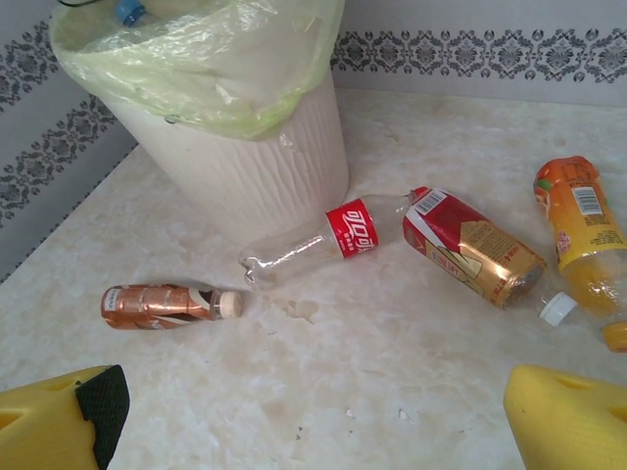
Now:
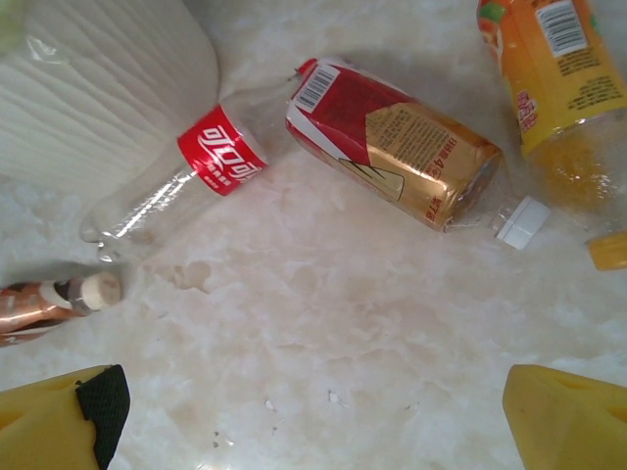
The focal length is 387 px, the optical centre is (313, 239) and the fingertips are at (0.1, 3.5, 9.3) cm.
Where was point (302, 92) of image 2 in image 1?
[420, 202]
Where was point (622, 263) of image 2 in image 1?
[624, 342]
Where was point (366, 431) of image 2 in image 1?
[426, 444]
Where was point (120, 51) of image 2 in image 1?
[315, 154]
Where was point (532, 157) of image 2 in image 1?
[565, 271]
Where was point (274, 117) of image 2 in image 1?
[388, 217]
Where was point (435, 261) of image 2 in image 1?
[492, 331]
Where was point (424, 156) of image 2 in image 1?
[498, 252]
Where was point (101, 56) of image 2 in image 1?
[307, 153]
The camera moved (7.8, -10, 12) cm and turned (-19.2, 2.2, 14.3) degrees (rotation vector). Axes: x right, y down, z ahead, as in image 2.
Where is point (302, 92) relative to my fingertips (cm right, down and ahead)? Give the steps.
In image 1: (420, 202)
Lens distortion: small
Corrected for the turn = (420, 202) rotated by (19.2, -2.2, -14.3) degrees = (384, 37)
Disparity in x = 384 - 302 = 82 px
Pixels from centre = 384 - 313 = 71 px
Depth = (focal length × move right - pixels from centre × move ahead) / disparity = (387 × 7.8 - 71 × 12) / 82 = (3018.6 - 852) / 82 = 2166.6 / 82 = 26.4 cm
Right of the camera = (x - centre x) × depth / focal length = (302 - 313) × 26.4 / 387 = -0.8 cm
Down from the camera = (y - centre y) × depth / focal length = (92 - 239) × 26.4 / 387 = -10.0 cm
Offset = (right, down, depth) - fingertips = (-0.8, -10.0, 26.4) - (0.1, 3.5, 9.3) = (-0.9, -13.5, 17.1) cm
Between the fingers? no
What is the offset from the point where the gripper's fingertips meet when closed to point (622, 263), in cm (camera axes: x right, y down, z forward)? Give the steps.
In image 1: (624, 342)
Lens distortion: small
Corrected for the turn = (624, 342) rotated by (19.2, -2.2, -14.3) degrees = (600, 135)
Disparity in y = 135 - 263 = -128 px
Pixels from centre = 135 - 239 = -104 px
Depth = (focal length × move down - pixels from centre × move ahead) / disparity = (387 × (-10) - (-104) × 12) / (-128) = (-3870 - (-1248)) / (-128) = -2622 / (-128) = 20.5 cm
Right of the camera ≈ 16.6 cm
Down from the camera ≈ 1.3 cm
Offset = (right, down, depth) - fingertips = (16.6, 1.3, 20.5) - (0.1, 3.5, 9.3) = (16.5, -2.2, 11.2) cm
Between the fingers? no
